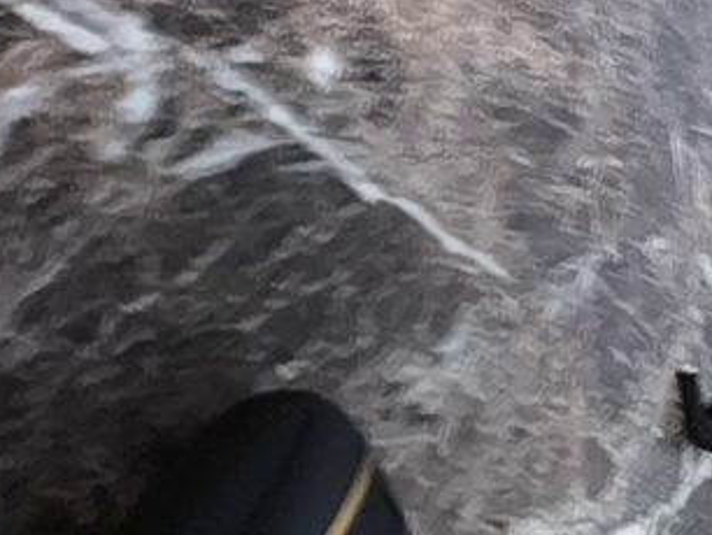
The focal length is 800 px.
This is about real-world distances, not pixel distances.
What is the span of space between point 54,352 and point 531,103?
0.139 metres

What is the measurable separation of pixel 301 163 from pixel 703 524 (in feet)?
0.603

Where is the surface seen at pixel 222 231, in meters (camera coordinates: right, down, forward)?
(-0.021, -0.006, 0.122)

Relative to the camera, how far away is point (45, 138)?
104 millimetres

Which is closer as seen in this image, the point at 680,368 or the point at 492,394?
the point at 492,394

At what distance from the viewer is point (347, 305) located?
0.138 m

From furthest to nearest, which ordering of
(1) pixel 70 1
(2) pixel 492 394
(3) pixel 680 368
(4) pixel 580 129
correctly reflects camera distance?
(3) pixel 680 368 > (4) pixel 580 129 > (2) pixel 492 394 > (1) pixel 70 1

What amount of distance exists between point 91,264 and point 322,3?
0.239 ft

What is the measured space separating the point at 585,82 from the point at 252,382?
5.86 inches

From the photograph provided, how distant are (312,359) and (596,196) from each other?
115mm

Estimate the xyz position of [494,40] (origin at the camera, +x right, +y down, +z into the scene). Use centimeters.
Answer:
(3.4, -5.6, 19.1)

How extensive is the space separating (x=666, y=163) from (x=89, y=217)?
0.208m

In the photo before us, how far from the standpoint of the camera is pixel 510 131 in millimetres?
187

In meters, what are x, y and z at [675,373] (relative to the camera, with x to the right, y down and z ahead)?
(0.098, 0.032, 0.230)

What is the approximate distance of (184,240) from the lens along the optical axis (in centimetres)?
11.7

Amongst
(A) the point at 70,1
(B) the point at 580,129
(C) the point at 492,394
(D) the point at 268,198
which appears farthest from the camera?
(B) the point at 580,129

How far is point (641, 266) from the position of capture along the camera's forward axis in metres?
0.225

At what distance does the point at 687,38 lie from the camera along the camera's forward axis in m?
0.305

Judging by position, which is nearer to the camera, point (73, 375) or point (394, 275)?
point (73, 375)

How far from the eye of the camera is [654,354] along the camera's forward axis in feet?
0.728

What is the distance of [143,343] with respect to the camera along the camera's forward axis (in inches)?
4.29

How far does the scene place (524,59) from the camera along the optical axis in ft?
0.652

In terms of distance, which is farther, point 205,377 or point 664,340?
point 664,340
